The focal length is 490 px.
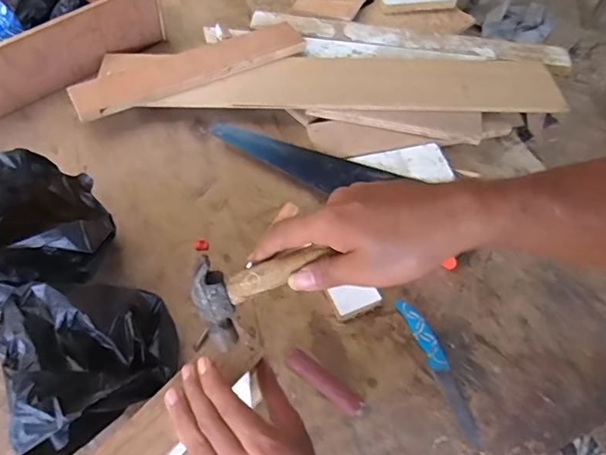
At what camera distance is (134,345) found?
0.477m

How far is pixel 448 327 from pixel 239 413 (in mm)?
344

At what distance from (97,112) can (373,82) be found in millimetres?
443

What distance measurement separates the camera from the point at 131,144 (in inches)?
29.34

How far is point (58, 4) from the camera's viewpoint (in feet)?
2.419

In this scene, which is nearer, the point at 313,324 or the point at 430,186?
the point at 430,186

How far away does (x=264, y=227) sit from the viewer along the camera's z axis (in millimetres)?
701

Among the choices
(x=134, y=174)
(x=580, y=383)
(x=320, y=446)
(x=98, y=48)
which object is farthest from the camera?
(x=98, y=48)

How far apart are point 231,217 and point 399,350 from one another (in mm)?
289

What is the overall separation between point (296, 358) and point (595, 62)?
2.161 metres

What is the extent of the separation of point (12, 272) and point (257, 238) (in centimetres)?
30.9

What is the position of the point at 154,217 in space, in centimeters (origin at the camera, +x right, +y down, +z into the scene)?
(-21.6, -1.5, 69.0)

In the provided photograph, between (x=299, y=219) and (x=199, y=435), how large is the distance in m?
0.194

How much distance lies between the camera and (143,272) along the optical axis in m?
0.639

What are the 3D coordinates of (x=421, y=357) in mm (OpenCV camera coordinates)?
(145, 159, 622)

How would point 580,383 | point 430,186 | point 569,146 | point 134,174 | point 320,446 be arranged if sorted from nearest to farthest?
point 430,186
point 320,446
point 580,383
point 134,174
point 569,146

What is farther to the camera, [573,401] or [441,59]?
[441,59]

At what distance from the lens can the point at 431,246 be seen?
341 mm

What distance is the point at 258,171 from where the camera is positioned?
74.9 cm

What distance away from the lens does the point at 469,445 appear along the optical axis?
57.3 centimetres

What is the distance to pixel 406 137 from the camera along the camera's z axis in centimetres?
79.1

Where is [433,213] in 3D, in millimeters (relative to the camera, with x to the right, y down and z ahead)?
(89, -10, 343)

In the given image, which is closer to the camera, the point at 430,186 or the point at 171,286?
the point at 430,186
